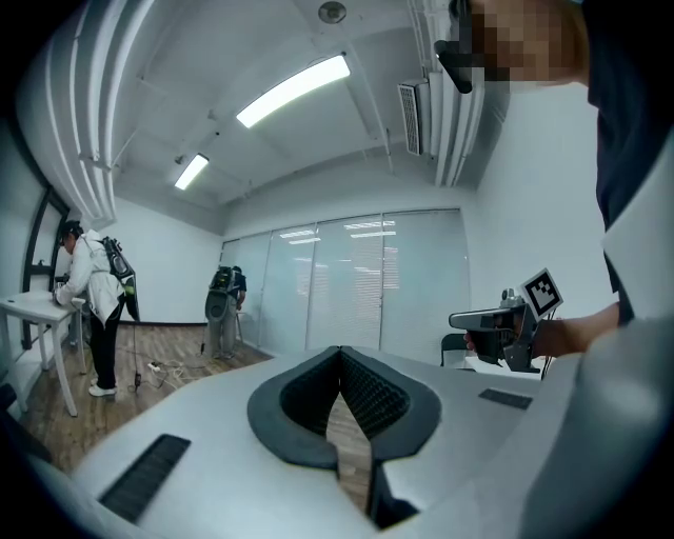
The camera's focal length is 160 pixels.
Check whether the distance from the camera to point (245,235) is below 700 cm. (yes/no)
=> yes
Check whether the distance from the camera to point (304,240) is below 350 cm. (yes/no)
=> yes
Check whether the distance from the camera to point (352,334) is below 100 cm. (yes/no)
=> no
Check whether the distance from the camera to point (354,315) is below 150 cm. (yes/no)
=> no
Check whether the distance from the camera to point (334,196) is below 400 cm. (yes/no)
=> yes
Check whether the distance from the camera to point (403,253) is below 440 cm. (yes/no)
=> yes
